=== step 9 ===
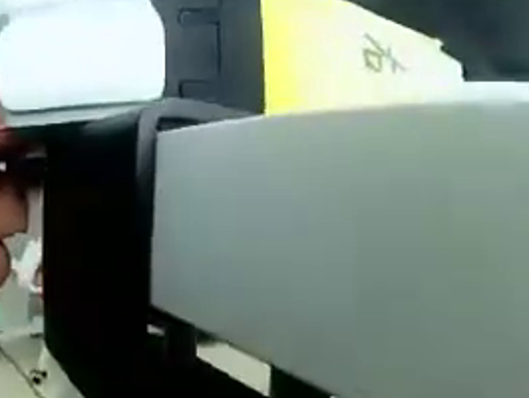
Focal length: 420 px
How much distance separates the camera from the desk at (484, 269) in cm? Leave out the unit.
2.6

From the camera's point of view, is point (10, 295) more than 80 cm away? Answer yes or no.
yes

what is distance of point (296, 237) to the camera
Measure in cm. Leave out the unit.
3.8

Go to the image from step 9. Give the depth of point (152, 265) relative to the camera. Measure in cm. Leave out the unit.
5.6

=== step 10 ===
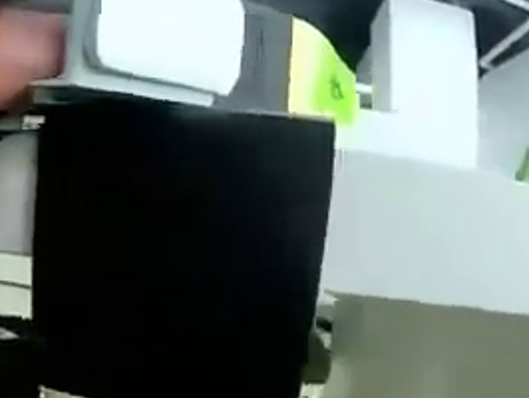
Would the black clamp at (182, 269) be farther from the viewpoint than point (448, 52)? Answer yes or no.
no

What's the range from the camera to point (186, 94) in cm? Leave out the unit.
7.0

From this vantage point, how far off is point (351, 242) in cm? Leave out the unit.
6.7

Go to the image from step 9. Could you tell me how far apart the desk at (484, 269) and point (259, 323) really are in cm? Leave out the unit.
2.3

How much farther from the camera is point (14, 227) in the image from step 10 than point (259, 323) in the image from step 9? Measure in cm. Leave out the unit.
2.7

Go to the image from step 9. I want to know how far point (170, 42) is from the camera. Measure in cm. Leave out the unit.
7.8

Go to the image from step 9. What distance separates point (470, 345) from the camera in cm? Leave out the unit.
2.6

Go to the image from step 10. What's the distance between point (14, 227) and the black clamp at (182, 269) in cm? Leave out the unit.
3.3

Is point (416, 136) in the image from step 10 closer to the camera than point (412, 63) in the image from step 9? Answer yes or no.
no

